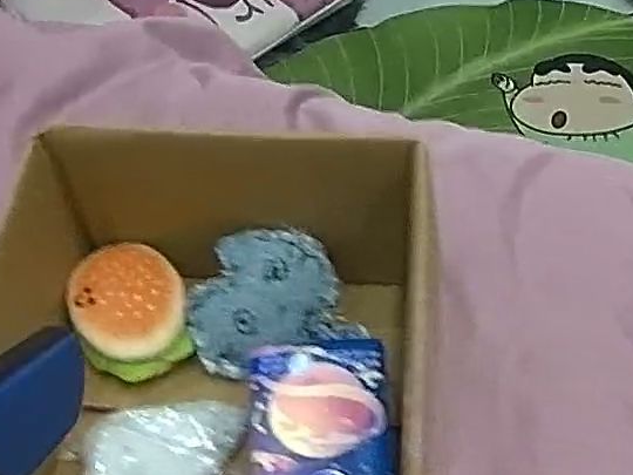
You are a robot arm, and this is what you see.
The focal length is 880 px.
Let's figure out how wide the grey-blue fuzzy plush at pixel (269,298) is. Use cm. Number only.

6.5

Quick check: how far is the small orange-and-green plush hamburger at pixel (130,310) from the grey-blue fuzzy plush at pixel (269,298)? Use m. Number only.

0.057

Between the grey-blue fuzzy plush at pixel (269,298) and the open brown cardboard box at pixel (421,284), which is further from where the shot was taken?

grey-blue fuzzy plush

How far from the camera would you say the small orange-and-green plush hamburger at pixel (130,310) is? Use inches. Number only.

13.4

